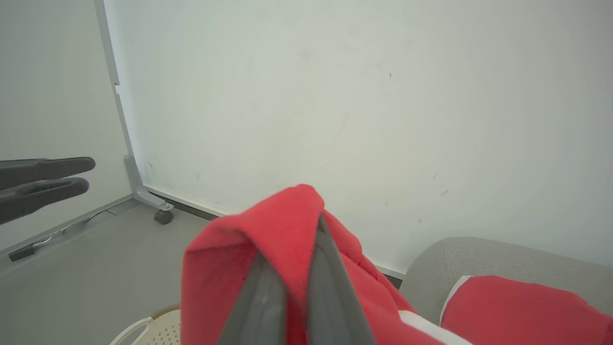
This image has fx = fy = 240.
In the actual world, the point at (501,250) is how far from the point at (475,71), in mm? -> Roughly 337 mm in a straight line.
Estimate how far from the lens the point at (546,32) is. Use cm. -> About 38.5 cm.
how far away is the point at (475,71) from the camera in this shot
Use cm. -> It's roughly 45.0 cm from the lens.
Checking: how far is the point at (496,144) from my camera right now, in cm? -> About 48.3 cm from the camera.
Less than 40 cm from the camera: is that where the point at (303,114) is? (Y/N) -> N.
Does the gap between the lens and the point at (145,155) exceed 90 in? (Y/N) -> N.
